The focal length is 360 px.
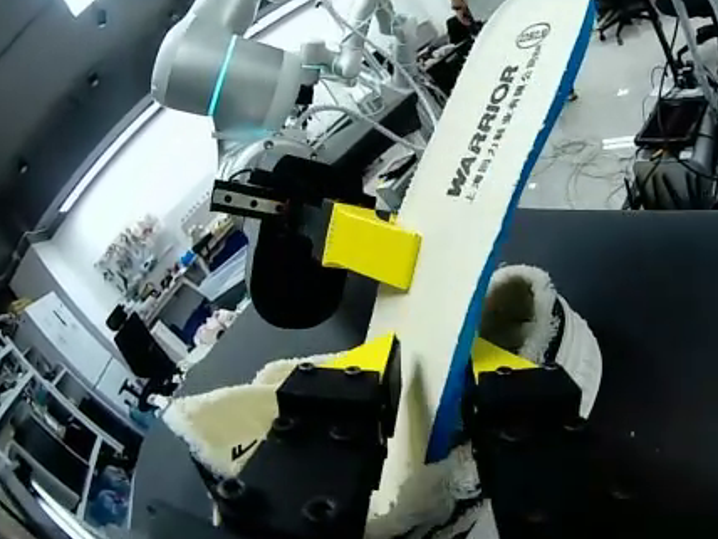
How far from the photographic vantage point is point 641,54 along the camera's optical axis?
157.1 centimetres

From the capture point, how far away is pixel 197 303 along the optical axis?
411.8 cm

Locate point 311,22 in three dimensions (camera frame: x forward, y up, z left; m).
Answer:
(4.133, 3.403, 0.852)

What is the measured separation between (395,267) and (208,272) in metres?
4.267

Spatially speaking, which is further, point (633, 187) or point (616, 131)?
point (616, 131)

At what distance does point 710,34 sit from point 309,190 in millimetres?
2367

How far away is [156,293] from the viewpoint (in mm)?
4103

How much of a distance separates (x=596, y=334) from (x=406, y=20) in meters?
1.733

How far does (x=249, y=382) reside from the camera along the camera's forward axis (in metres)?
0.409

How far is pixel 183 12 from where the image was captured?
3.158 metres

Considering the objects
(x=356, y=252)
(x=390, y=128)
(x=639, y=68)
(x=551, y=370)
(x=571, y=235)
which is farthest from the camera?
(x=639, y=68)

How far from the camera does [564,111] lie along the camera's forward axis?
6.151ft

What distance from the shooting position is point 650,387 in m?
0.106

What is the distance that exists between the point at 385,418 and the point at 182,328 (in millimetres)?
4646

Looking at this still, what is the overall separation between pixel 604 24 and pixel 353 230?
12.286 ft

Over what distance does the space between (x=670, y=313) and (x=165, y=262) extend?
4889mm

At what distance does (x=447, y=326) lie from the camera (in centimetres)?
10.4

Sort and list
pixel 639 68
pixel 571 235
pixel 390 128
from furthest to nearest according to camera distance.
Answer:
pixel 639 68, pixel 390 128, pixel 571 235

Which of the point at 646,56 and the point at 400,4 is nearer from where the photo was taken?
the point at 646,56

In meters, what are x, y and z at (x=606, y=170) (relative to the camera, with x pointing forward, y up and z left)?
(1.257, 0.415, -1.095)

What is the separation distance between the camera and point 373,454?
0.247 ft

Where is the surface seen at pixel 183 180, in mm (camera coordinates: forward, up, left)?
(4060, 1012, 2291)
